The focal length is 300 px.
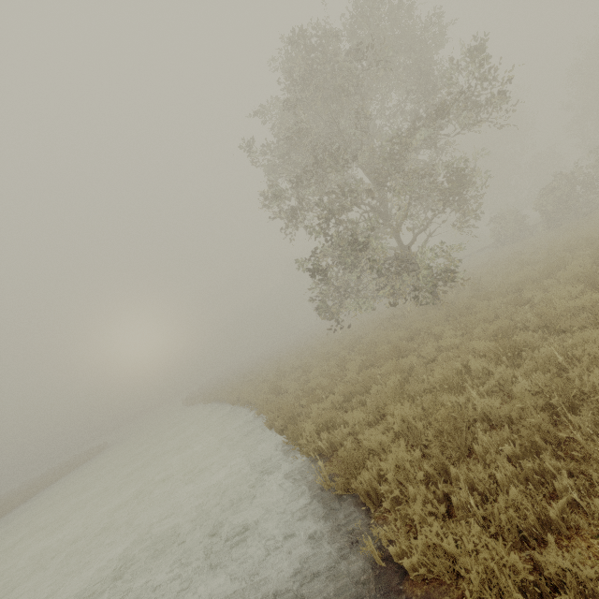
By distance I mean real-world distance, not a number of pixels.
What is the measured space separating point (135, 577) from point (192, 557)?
4.74 ft

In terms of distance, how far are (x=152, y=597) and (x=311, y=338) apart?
92.1 feet

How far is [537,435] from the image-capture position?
3.38 metres

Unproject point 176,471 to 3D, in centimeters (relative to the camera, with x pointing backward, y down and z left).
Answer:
(-1195, 685, 491)

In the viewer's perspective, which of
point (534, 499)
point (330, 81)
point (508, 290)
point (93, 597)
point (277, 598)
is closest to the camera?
point (534, 499)

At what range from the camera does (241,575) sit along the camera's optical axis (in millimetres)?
4441

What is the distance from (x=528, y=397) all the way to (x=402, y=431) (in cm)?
208

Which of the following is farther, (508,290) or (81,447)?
(81,447)

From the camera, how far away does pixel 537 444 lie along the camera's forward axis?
11.5 feet

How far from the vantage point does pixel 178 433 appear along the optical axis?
2039 cm

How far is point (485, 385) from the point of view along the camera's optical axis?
569 cm

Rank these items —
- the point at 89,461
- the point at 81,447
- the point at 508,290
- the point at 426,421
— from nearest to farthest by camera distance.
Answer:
the point at 426,421 → the point at 508,290 → the point at 89,461 → the point at 81,447

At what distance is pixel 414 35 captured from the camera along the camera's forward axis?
43.5 ft

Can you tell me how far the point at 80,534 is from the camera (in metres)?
10.2

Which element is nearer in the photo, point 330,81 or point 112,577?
point 112,577

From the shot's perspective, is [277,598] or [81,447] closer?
[277,598]

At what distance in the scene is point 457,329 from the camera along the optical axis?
9320mm

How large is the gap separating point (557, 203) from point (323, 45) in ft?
62.3

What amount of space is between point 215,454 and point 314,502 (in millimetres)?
7508

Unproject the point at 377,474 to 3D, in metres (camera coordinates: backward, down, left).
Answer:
(-4.47, 2.62, -1.17)

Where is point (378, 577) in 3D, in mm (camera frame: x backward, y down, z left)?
(-3248, 3010, -858)

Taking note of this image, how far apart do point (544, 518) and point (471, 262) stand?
27658mm

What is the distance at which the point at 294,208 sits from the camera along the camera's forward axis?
13.1 m
